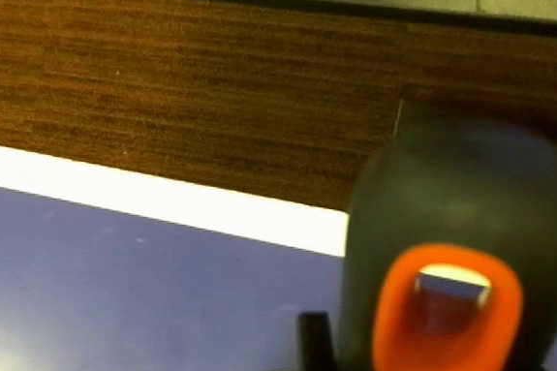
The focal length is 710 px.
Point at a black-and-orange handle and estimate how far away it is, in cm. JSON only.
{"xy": [473, 200], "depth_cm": 10.3}
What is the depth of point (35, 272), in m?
0.381
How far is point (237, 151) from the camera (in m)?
1.256
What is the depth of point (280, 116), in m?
1.236
